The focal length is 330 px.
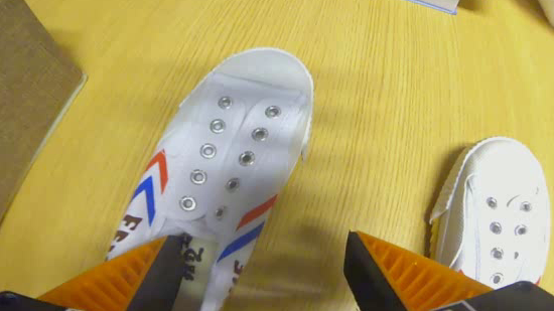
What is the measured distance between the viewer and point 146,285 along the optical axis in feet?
0.341

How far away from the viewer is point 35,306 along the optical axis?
0.222 ft

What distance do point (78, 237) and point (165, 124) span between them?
0.416 feet

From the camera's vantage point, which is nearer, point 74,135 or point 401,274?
point 401,274

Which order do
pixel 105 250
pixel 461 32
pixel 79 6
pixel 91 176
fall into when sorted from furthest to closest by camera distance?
pixel 79 6
pixel 461 32
pixel 91 176
pixel 105 250

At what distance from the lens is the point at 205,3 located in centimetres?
31.0

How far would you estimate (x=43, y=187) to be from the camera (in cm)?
23.3

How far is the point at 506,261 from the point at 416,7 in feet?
0.965

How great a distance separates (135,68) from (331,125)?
18.9cm

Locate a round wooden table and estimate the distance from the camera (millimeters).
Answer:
(397, 67), 265 millimeters

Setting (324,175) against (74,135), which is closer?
(324,175)

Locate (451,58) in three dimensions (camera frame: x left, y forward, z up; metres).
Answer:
(-0.166, 0.267, 0.098)

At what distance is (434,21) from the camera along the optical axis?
28.9 centimetres

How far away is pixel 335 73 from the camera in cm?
26.5

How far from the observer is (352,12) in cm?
29.6

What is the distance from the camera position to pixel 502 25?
0.284 m

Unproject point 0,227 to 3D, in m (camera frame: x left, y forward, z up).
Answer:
(0.247, 0.216, -0.089)

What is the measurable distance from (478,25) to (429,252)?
275 mm
